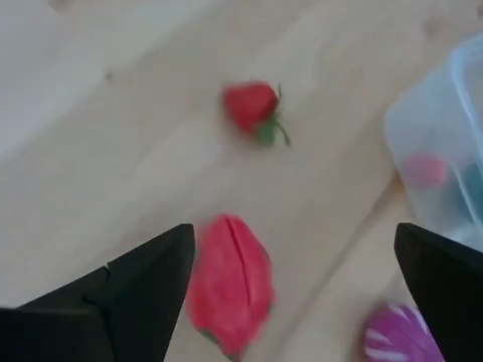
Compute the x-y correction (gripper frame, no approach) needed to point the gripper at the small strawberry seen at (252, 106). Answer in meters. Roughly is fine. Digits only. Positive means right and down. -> [-0.02, -0.03]
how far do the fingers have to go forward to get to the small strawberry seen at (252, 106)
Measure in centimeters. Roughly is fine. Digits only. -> 11
